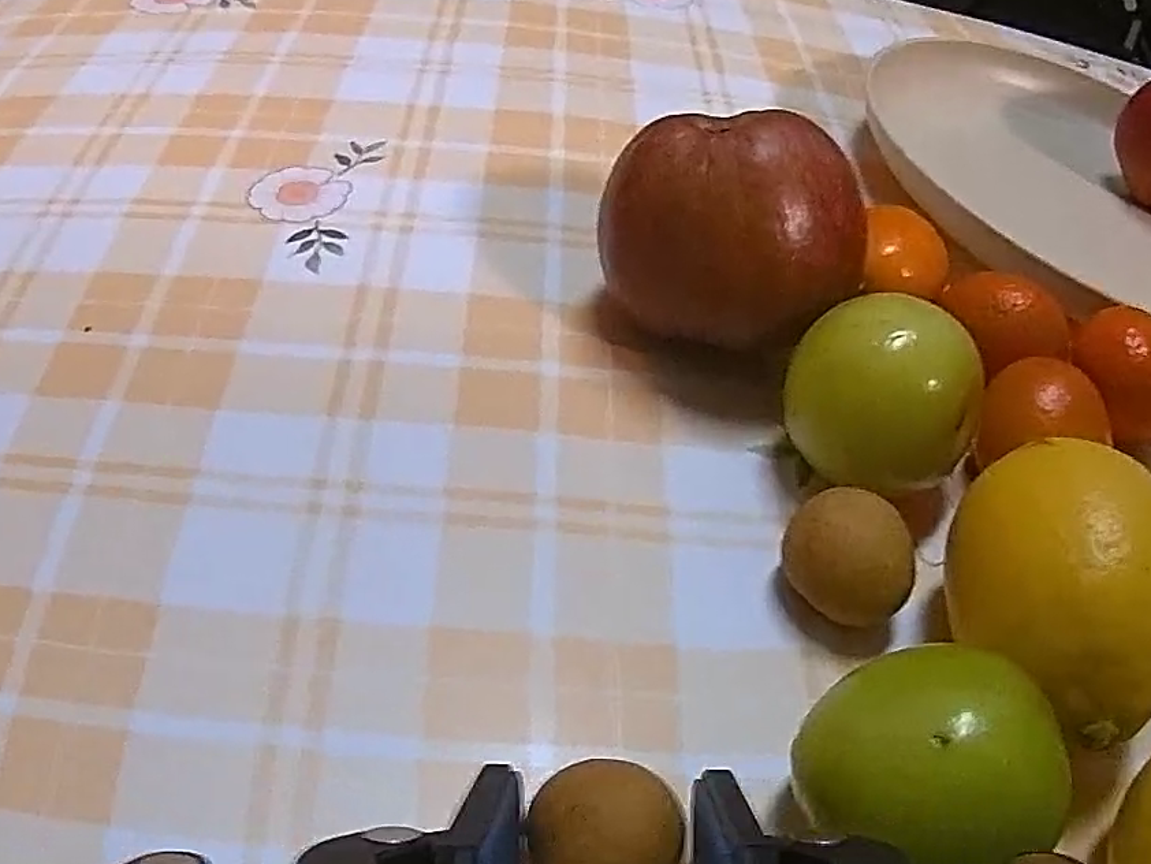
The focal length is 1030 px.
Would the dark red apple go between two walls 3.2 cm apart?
no
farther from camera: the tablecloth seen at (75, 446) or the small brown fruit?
the tablecloth
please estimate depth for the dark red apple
roughly 22.1 cm
